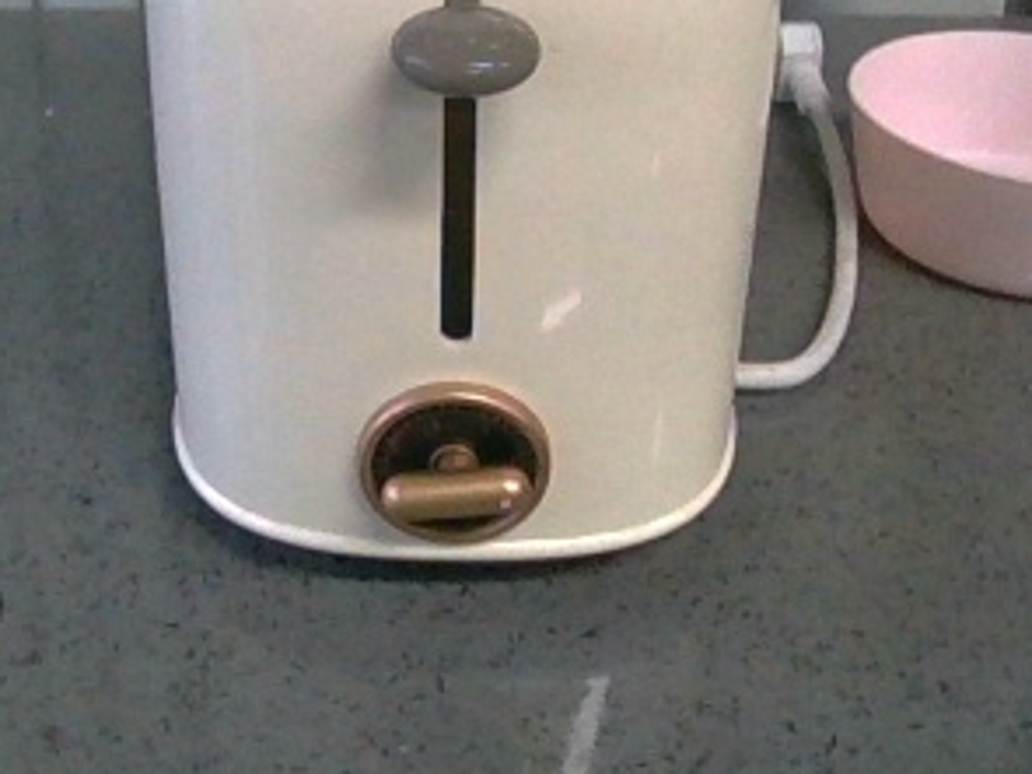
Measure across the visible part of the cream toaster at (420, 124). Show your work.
Physical size: about 12.1 cm
Edge pixels: (155, 124), (764, 124)
Size in pixels = 764 - 155 = 609 px
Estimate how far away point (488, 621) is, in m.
0.309
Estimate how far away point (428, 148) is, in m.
0.258
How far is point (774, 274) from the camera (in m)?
0.436
